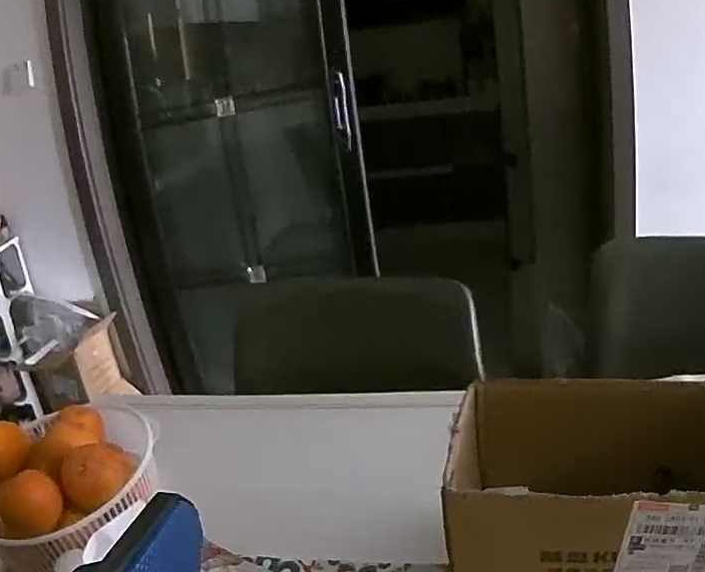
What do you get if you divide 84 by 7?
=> 12
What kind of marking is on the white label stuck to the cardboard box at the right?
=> A barcode and printed text
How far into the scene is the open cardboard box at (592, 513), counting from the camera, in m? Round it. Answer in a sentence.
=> The camera is 0.4 meters from the open cardboard box at (592, 513).
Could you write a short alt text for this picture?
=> A basket of oranges and an open cardboard box sit on a white table in front of a dark chair and glass doors.
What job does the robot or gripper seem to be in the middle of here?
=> Possibly moving items on a table
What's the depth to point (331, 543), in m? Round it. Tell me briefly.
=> 0.6 meters, roughly.
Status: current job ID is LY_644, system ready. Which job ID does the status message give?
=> The current job ID is LY_644.
